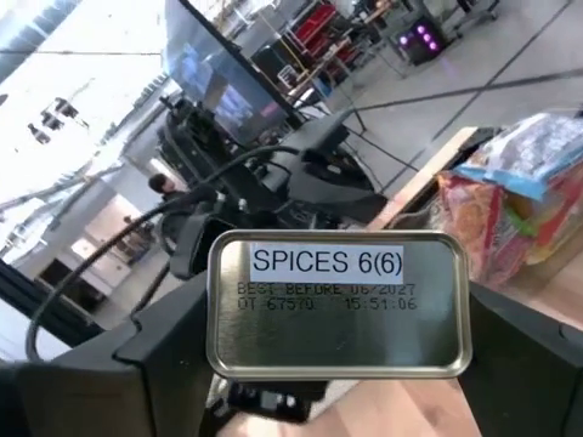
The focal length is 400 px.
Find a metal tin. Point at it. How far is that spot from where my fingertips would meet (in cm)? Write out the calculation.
Where the fingertips would meet: pixel (334, 288), depth ~ 10.9 cm
Metal tin: pixel (318, 319), depth ~ 8.7 cm
Ahead = object depth - fingertip depth = 8.7 - 10.9 = -2.2 cm
Right of the fingertips ~ -0.6 cm
Down from the fingertips ~ 0.3 cm
Total distance = sqrt(ahead**2 + right**2 + down**2) = sqrt((-2.2)**2 + (-0.6)**2 + 0.3**2) = 2.3 cm
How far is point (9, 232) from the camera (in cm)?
384.6
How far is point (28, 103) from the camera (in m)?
3.498
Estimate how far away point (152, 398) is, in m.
0.062
